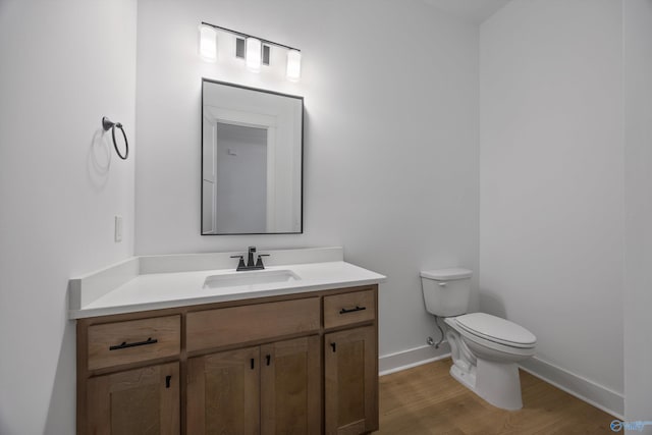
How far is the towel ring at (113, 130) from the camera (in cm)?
110.4
